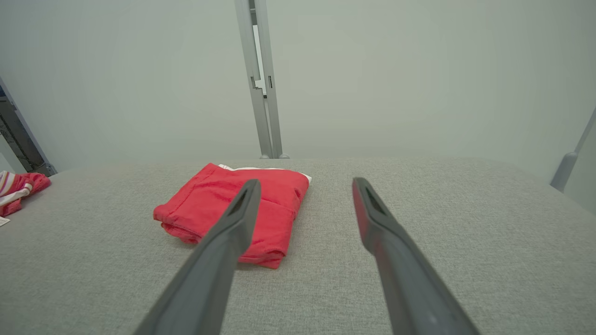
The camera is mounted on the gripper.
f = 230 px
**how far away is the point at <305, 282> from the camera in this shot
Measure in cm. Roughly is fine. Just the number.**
22

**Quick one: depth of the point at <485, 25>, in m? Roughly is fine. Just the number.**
0.57

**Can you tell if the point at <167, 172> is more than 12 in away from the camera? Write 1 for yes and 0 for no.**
1

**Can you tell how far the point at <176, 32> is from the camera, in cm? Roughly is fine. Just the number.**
67

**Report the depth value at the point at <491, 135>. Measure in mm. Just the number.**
692

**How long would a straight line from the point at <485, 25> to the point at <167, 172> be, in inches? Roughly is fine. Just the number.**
33

